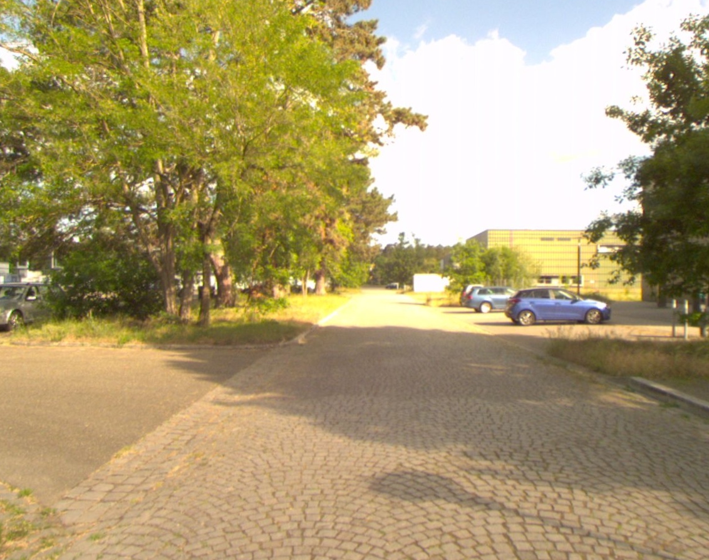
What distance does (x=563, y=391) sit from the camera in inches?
351

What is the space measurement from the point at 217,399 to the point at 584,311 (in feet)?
55.9

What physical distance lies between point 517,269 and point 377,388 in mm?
72536

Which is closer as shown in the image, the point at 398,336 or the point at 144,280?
the point at 144,280

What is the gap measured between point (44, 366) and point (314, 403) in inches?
251

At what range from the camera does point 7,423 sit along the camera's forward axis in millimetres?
6861

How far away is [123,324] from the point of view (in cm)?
1593

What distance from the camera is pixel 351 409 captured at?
739 centimetres

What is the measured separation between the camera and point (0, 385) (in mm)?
9125

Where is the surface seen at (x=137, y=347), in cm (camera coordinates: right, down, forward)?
(-512, 160, 1369)

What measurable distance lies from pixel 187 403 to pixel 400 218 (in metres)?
48.5

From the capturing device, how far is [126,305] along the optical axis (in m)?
16.8

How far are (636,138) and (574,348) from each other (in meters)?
4.70

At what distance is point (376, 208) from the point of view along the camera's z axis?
46.5 metres

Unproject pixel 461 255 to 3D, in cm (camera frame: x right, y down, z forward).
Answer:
(796, -179, 4177)

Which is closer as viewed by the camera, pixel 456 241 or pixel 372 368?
pixel 372 368

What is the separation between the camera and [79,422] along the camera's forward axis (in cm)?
692

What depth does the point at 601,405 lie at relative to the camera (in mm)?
7804

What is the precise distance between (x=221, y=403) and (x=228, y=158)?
5.62 meters

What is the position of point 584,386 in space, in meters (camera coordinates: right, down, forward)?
(3.82, 1.76, 9.24)

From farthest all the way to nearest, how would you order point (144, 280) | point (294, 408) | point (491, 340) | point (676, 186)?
1. point (491, 340)
2. point (144, 280)
3. point (676, 186)
4. point (294, 408)

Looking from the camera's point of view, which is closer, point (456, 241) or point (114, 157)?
point (114, 157)

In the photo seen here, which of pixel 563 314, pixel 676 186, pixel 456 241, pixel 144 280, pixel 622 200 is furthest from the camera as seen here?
pixel 456 241
